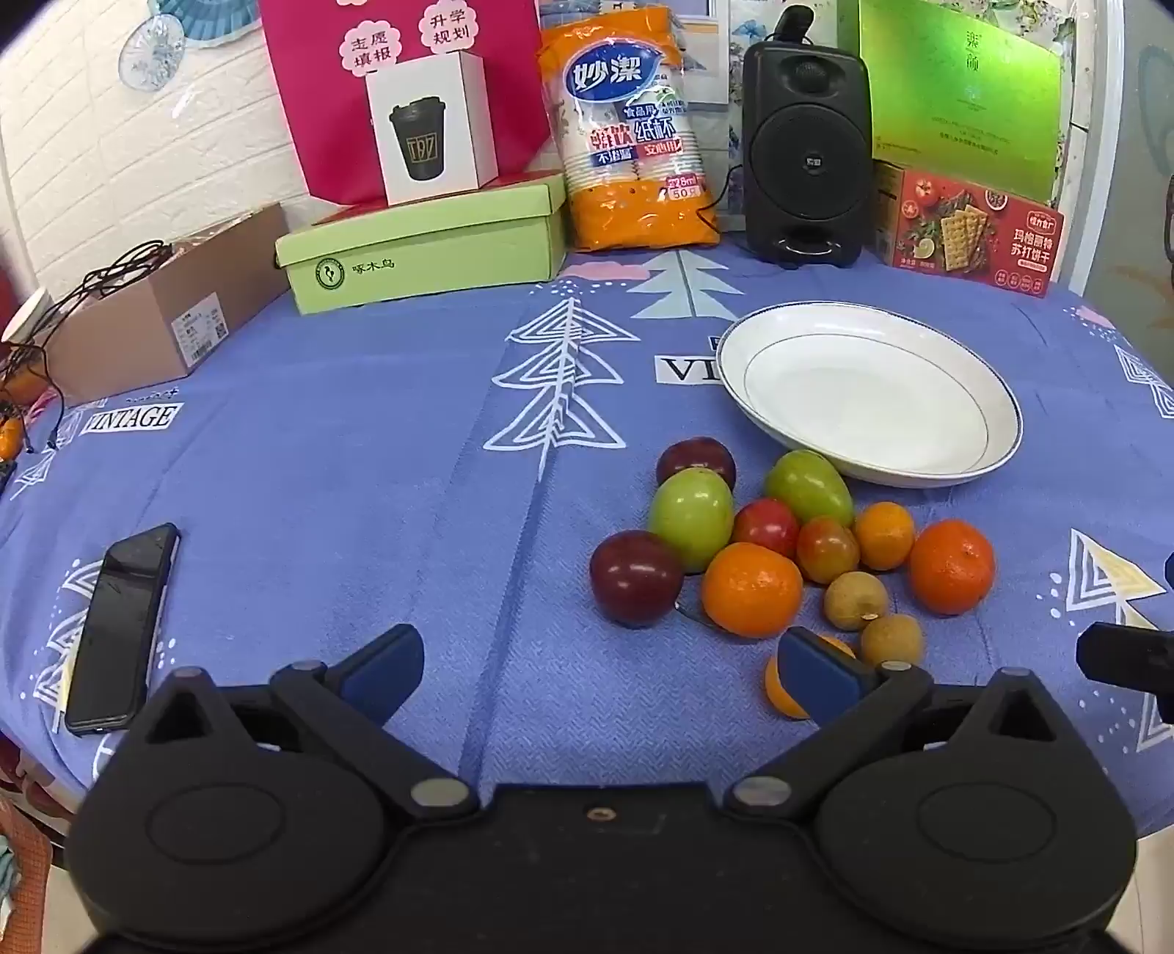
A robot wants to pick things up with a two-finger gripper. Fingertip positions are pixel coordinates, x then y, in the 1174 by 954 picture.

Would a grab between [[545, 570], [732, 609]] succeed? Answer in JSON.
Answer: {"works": true}

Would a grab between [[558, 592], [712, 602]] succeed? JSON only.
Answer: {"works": true}

